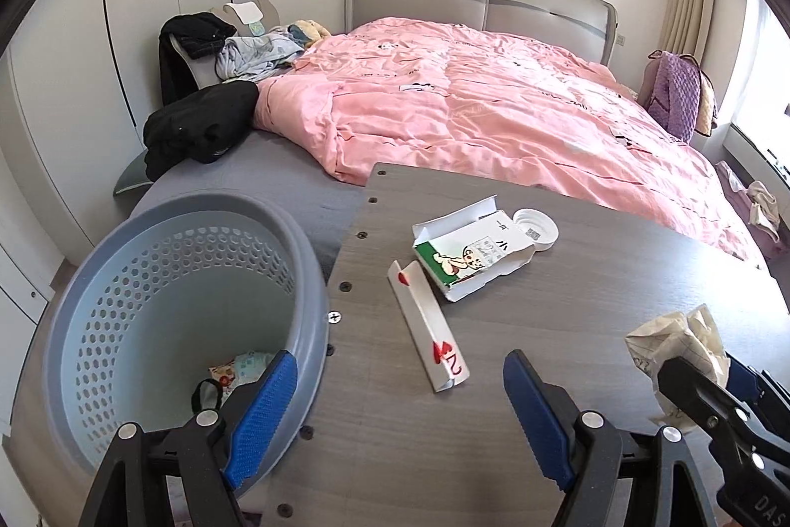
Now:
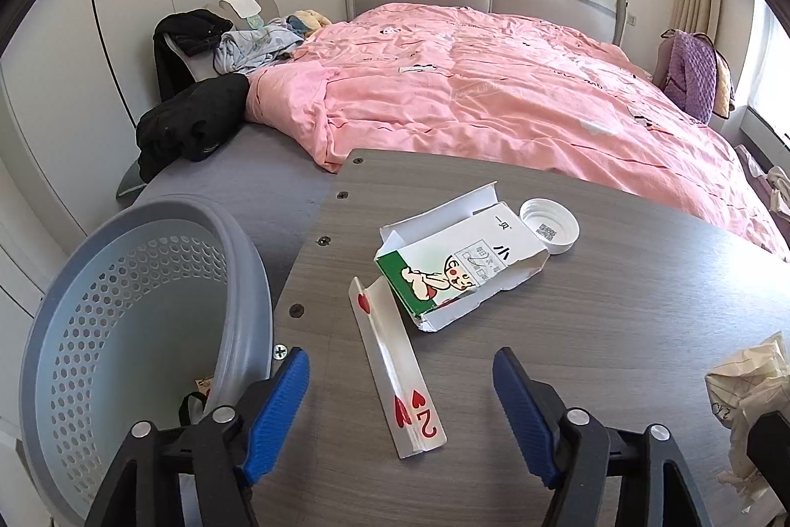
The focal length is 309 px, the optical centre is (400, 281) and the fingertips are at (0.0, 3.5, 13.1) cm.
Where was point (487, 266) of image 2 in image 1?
[492, 254]
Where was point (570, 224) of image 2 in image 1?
[551, 229]
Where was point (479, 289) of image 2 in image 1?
[487, 269]
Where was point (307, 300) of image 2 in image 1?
[353, 279]
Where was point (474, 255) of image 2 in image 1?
[482, 246]
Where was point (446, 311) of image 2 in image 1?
[466, 284]
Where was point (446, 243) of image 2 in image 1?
[463, 238]
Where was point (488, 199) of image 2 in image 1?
[490, 208]
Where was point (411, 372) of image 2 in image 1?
[440, 328]
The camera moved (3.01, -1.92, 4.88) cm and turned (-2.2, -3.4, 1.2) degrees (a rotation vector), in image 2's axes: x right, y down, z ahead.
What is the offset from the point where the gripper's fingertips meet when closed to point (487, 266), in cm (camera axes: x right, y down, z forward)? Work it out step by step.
In image 1: (492, 254)
Lens distortion: small
Without the rotation = (492, 254) rotated by (2.2, 3.4, -1.2) degrees = (512, 239)
Shift in y = 239 - 266 = -27 px
Pixels from centre = 239 - 281 = -42 px
Depth = (focal length * move down - pixels from centre * move ahead) / shift = (309 * (-1.92) - (-42) * 4.88) / (-27) = (-593.28 - (-204.96)) / (-27) = -388.32 / (-27) = 14.4 cm
Right of the camera = (x - centre x) * depth / focal length = (487 - 400) * 14.4 / 309 = 4.1 cm
Down from the camera = (y - centre y) * depth / focal length = (266 - 281) * 14.4 / 309 = -0.7 cm
Offset = (right, down, depth) - fingertips = (4.1, -0.7, 14.4) - (0.0, 3.5, 13.1) = (4.1, -4.2, 1.3) cm
Between the fingers? no
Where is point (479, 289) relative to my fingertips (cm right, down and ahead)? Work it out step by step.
In image 1: (487, 269)
Lens distortion: small
Without the rotation = (487, 269) rotated by (2.2, 3.4, -1.2) degrees = (507, 255)
Shift in y = 255 - 289 = -34 px
Pixels from centre = 255 - 281 = -26 px
Depth = (focal length * move down - pixels from centre * move ahead) / shift = (309 * (-1.92) - (-26) * 4.88) / (-34) = (-593.28 - (-126.88)) / (-34) = -466.4 / (-34) = 13.7 cm
Right of the camera = (x - centre x) * depth / focal length = (479 - 400) * 13.7 / 309 = 3.5 cm
Down from the camera = (y - centre y) * depth / focal length = (289 - 281) * 13.7 / 309 = 0.4 cm
Offset = (right, down, depth) - fingertips = (3.5, 0.4, 13.7) - (0.0, 3.5, 13.1) = (3.5, -3.1, 0.6) cm
Between the fingers? no
